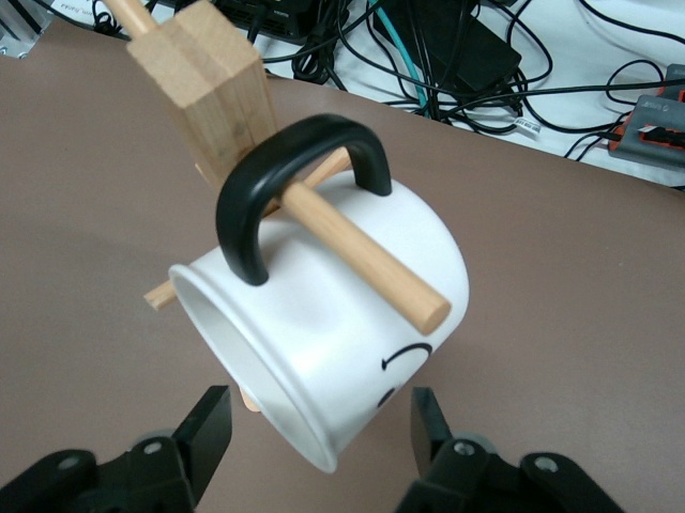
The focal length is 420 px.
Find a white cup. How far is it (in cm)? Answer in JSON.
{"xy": [315, 346], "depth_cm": 12.5}
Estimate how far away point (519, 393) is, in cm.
40.7
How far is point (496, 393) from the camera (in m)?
0.41
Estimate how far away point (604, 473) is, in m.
0.39
